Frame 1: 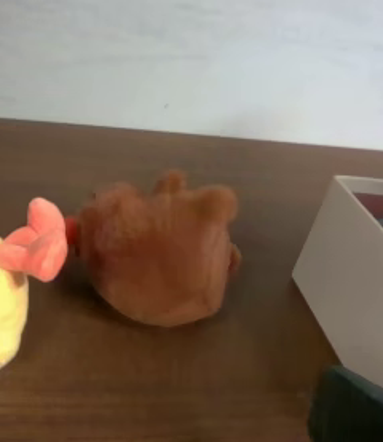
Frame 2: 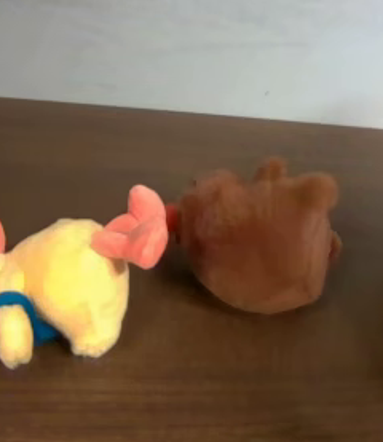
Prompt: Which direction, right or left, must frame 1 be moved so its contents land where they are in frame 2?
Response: right

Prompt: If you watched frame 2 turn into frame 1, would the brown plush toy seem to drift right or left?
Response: left

